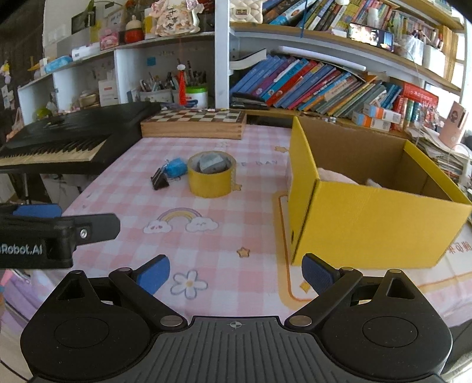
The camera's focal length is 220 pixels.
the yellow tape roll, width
0.07 metres
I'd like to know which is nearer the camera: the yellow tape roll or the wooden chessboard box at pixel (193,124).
the yellow tape roll
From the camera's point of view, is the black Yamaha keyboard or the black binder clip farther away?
the black Yamaha keyboard
